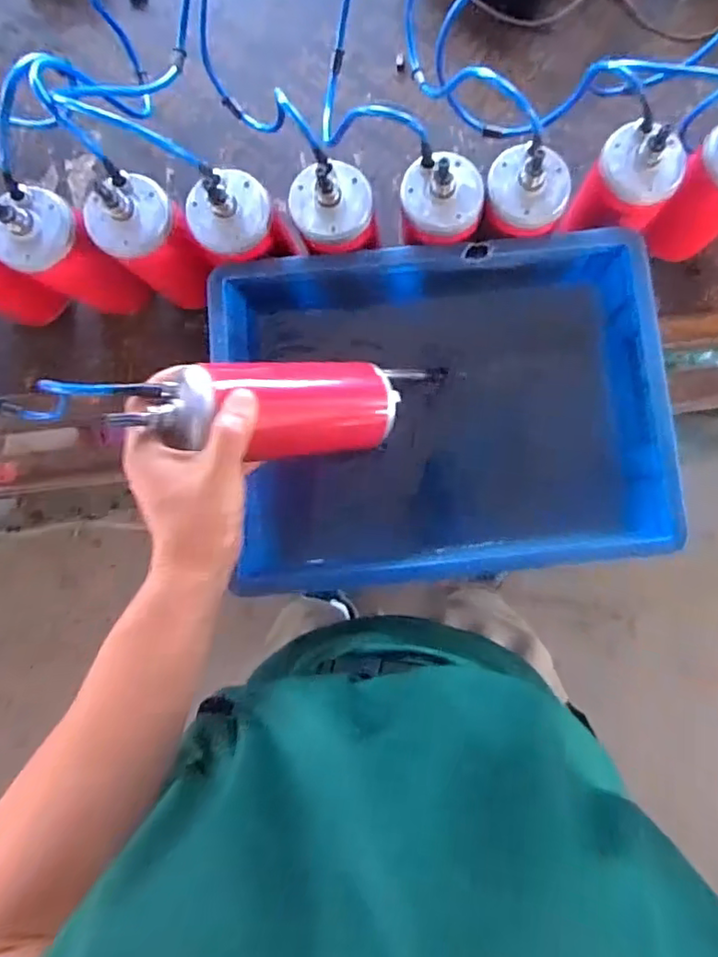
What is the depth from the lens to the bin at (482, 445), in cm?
58.2
